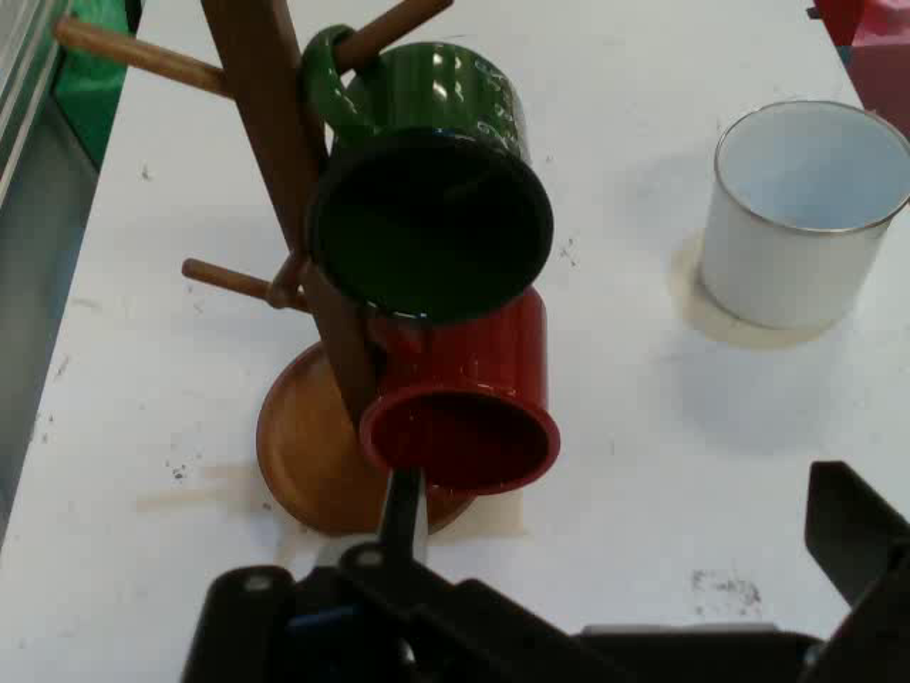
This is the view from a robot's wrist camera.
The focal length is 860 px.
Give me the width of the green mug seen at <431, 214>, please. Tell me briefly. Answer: 70 mm or so.
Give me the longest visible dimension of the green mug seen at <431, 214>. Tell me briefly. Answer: Around 107 mm long.
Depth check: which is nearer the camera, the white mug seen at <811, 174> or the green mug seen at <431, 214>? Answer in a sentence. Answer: The green mug sits closer.
